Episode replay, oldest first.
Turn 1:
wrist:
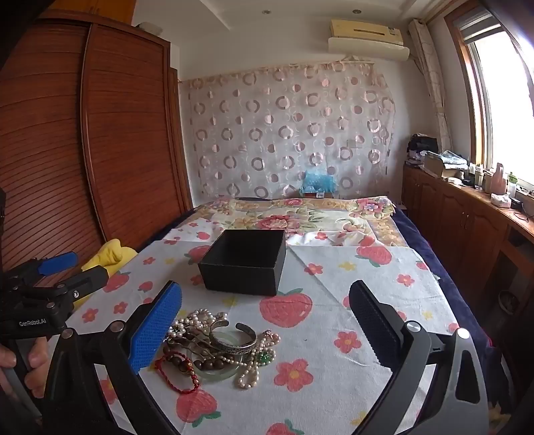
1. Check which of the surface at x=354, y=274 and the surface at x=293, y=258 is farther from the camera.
surface at x=293, y=258
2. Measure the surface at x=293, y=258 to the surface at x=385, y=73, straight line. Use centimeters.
229.0
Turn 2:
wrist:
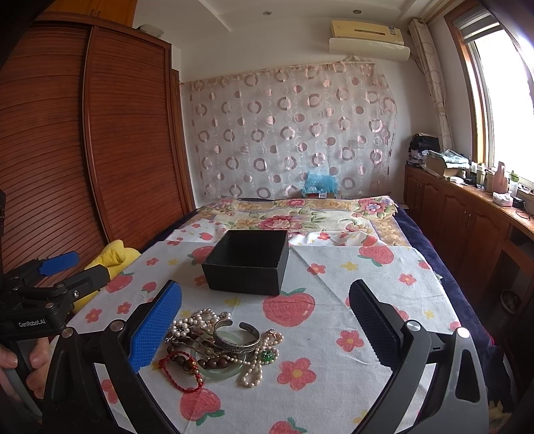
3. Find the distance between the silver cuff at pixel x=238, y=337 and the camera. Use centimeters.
24.2
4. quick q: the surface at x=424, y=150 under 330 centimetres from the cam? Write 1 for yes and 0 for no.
1
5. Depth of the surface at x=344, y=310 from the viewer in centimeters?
26.6
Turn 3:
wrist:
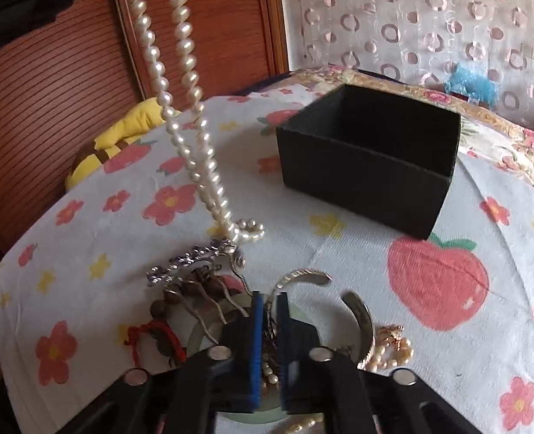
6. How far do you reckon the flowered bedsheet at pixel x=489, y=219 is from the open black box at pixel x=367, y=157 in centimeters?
13.3
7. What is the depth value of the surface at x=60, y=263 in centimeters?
20.3
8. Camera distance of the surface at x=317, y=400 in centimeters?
6.0
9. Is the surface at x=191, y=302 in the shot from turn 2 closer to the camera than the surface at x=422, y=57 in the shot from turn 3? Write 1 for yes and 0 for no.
1
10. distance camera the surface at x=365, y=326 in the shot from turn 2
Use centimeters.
8.1
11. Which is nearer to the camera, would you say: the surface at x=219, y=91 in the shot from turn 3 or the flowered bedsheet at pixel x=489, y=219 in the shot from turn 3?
flowered bedsheet at pixel x=489, y=219 in the shot from turn 3
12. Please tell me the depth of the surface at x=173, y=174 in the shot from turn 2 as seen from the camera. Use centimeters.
129.8
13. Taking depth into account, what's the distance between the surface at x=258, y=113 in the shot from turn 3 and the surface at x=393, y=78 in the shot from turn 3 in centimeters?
185.6
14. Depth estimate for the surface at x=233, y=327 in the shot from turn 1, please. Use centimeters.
26.2
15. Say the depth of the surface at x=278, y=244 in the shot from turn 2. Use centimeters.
40.9
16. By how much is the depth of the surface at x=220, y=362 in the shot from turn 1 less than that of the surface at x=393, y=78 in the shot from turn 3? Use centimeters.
146.6
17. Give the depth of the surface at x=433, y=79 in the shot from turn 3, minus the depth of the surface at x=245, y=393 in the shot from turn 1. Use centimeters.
130.6
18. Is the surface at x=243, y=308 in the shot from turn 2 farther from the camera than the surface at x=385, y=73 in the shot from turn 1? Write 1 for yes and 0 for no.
0
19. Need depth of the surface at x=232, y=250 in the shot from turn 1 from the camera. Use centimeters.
42.8
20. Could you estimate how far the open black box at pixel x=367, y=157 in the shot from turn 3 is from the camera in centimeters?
15.7
